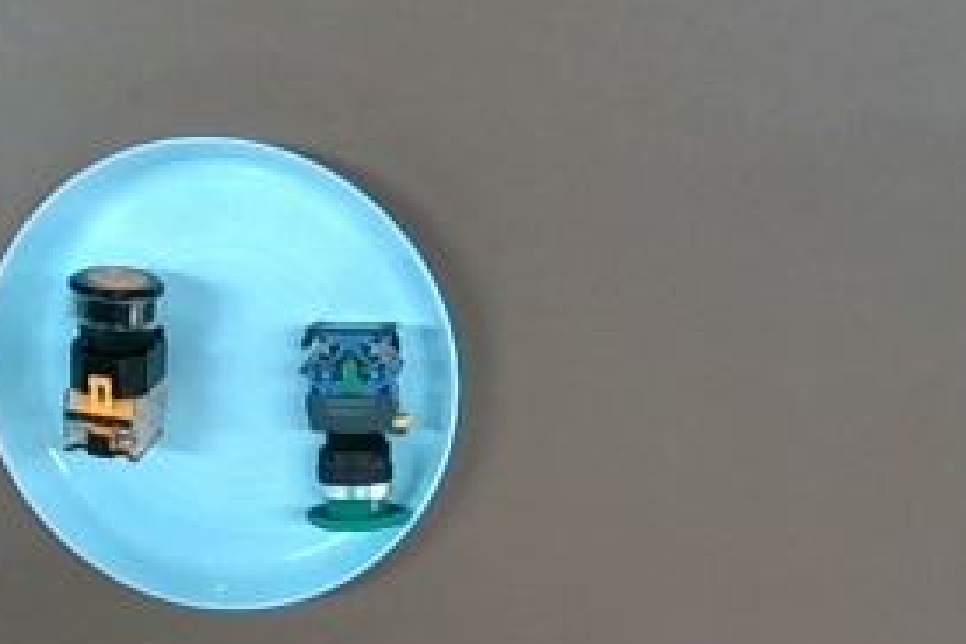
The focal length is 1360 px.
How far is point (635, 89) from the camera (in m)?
0.50
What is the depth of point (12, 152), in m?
0.52
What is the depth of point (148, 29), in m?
0.51
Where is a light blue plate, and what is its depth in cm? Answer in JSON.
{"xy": [264, 243], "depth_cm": 52.2}
